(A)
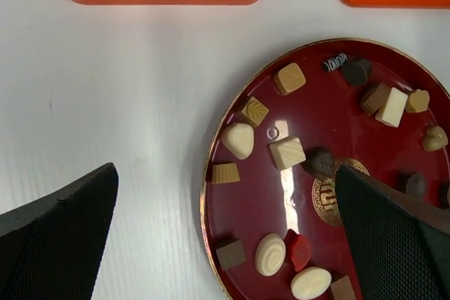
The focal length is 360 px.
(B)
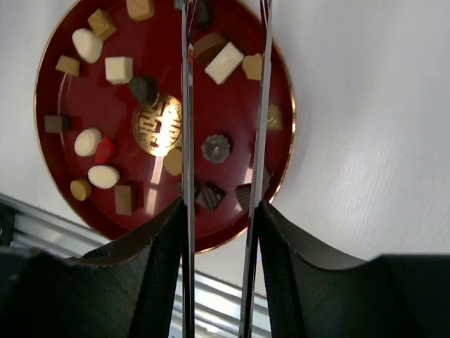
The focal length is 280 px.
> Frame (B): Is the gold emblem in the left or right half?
left
